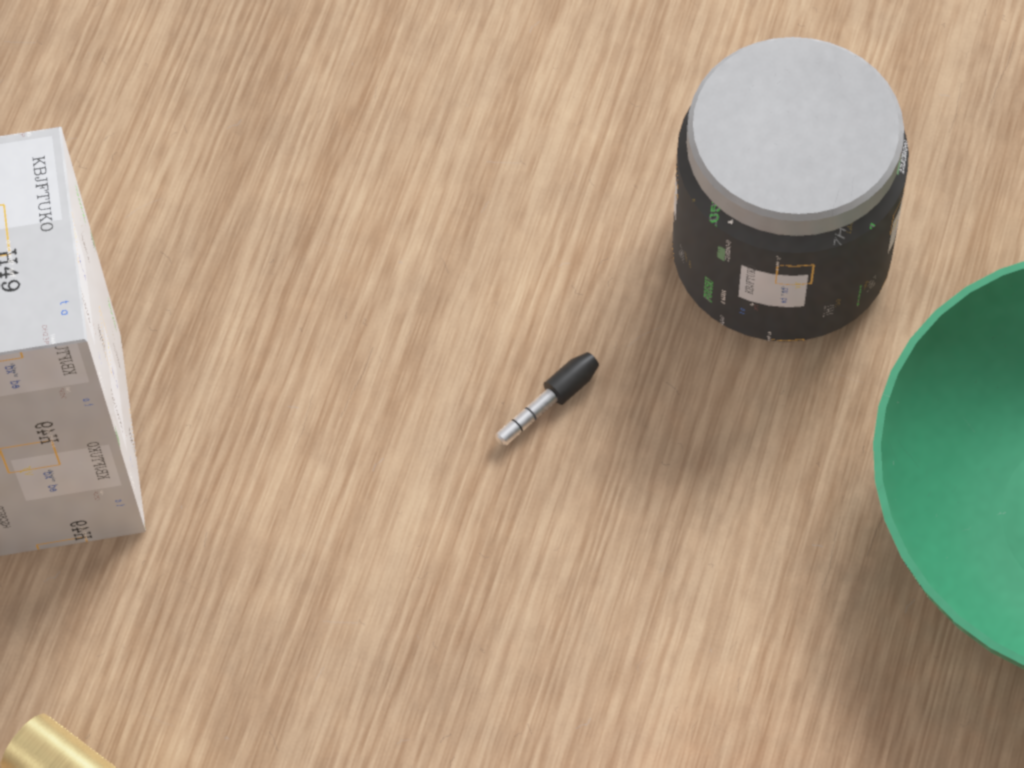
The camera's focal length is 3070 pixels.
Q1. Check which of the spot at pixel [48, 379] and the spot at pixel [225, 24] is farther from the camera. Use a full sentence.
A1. Checking the spot at pixel [48, 379] against the spot at pixel [225, 24], the farther from the camera turns out to be the spot at pixel [225, 24].

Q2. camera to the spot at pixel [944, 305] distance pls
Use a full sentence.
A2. The camera is separated from the spot at pixel [944, 305] by 118 centimetres.

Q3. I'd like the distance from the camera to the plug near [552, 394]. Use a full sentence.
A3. From the lens, the plug near [552, 394] is about 122 centimetres away.

